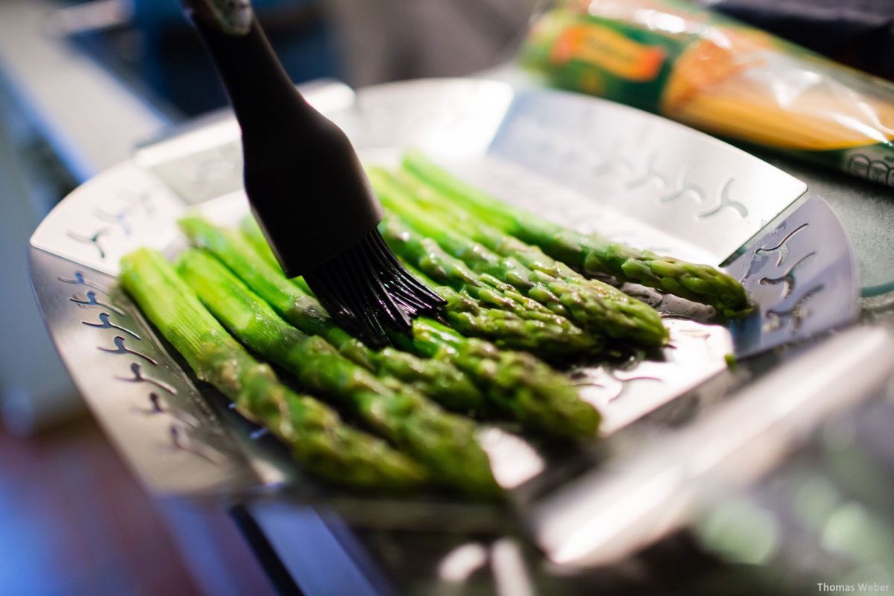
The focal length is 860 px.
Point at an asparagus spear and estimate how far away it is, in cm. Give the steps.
Pixel: (493, 373)
Edges: (241, 226), (595, 430)
Apparent size = √((595 - 241)² + (430 - 226)²) = 409 px
Real size ≈ 13.0 cm
Distance from the camera = focal length · real size / apparent size = 860 · 13.0 / 409 = 27.3 cm
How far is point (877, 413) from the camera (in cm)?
26.0
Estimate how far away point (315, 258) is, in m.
0.297
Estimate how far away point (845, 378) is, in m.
0.264
